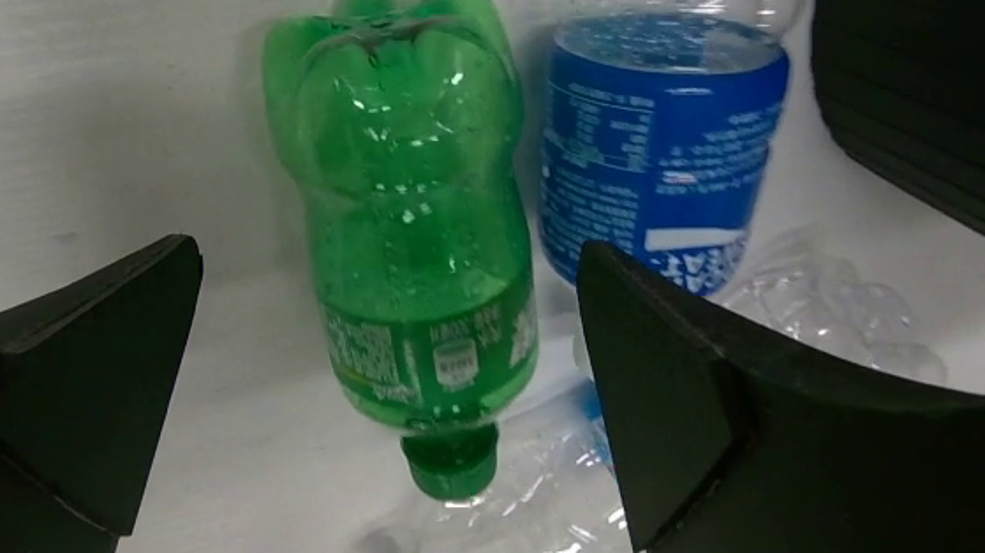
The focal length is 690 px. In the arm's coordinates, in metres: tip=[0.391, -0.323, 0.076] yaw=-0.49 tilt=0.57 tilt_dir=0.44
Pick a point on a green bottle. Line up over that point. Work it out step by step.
Green bottle: pixel (413, 224)
Going straight down, the gripper lands at: (363, 223)
Offset right in the image: about 0.011 m
Offset up in the image: about 0.000 m
Image right, in the arm's axes = (cos(yaw), sin(yaw)) = (cos(-0.49), sin(-0.49)) = (0.882, -0.471)
Image up, in the arm's axes = (-sin(yaw), cos(yaw)) = (0.471, 0.882)
Move = offset right * image right + offset up * image up = 0.011 * (0.882, -0.471) + 0.000 * (0.471, 0.882) = (0.010, -0.005) m
Target = tip + move = (0.391, -0.323) + (0.010, -0.005) = (0.401, -0.328) m
Distance to move = sqrt(0.010^2 + (-0.005)^2) = 0.011 m
Lined up before the move (within 0.02 m)? 0.011 < 0.02, so yes
